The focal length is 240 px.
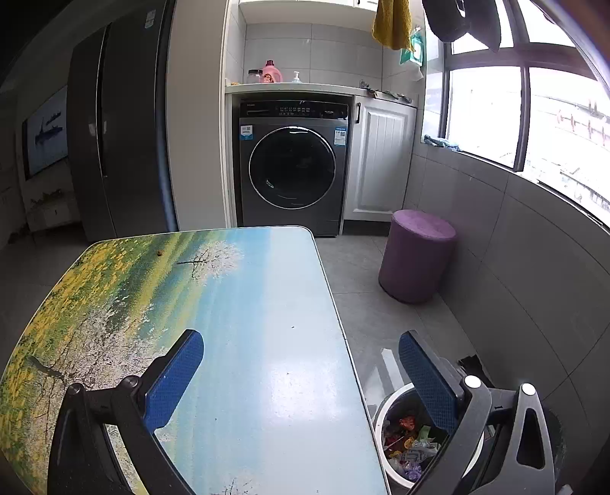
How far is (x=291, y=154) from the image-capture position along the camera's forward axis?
116.7 centimetres

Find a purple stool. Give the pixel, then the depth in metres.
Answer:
[417,255], 0.859 metres

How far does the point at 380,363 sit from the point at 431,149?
109.4 centimetres

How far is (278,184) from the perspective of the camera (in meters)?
1.26

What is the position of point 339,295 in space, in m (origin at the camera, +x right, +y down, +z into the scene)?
(0.172, 0.133, 1.032)

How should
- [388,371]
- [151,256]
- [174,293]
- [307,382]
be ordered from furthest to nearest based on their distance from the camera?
[388,371]
[151,256]
[174,293]
[307,382]

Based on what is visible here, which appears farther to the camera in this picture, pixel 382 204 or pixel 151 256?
pixel 382 204

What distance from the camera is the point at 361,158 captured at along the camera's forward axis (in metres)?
1.24

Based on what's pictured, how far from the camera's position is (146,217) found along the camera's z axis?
48.99 inches

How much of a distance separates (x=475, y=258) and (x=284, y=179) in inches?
41.17

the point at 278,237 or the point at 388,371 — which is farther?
the point at 388,371

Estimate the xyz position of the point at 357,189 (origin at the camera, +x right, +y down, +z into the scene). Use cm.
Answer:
(34.6, -46.5, 135.5)

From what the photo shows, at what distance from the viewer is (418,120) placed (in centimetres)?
106.9

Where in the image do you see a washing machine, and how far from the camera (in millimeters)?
(293, 167), 1211 millimeters

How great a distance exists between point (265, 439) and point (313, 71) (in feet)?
6.75

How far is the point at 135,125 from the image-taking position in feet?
3.04

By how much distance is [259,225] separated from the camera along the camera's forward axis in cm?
139.9

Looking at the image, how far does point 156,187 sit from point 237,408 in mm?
1374

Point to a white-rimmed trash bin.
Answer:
(392,472)

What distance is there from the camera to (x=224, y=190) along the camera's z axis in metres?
1.21
